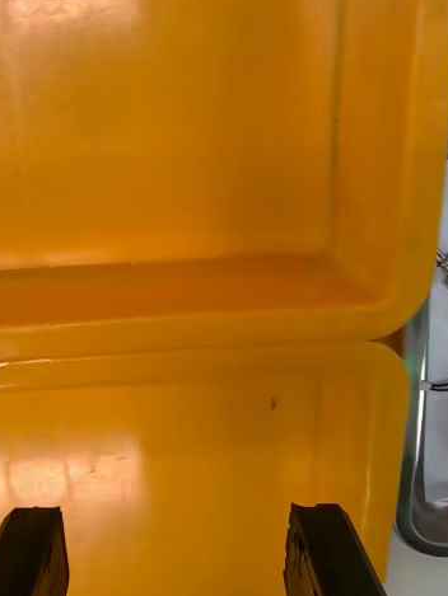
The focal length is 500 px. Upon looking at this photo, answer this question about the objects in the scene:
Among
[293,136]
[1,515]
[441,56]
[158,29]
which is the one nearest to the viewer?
[441,56]

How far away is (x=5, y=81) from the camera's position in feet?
0.725

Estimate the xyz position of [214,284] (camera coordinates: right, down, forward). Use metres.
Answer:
(-0.005, -0.007, 0.235)

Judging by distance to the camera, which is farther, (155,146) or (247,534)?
(247,534)

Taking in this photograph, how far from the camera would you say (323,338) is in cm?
21.1

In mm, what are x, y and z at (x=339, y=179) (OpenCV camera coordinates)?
(57, -59, 254)

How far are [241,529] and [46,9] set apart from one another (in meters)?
0.312

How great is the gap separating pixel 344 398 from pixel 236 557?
14.9 centimetres

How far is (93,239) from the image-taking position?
250mm

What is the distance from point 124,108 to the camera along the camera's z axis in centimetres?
23.2

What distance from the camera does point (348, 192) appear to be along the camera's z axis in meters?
0.245

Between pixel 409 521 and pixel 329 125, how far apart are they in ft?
0.759

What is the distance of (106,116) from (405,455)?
259mm

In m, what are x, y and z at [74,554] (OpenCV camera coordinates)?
(-0.096, 0.165, 0.315)

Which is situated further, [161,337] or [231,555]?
[231,555]

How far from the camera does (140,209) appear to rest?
0.816 ft

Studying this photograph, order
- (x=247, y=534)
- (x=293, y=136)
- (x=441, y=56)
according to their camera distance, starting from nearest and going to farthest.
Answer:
(x=441, y=56), (x=293, y=136), (x=247, y=534)

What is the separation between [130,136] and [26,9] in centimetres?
7.1

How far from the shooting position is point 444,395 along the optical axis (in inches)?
12.01

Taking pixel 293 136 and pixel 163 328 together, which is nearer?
pixel 163 328

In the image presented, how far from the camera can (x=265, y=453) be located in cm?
30.6

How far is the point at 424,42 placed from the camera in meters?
0.178
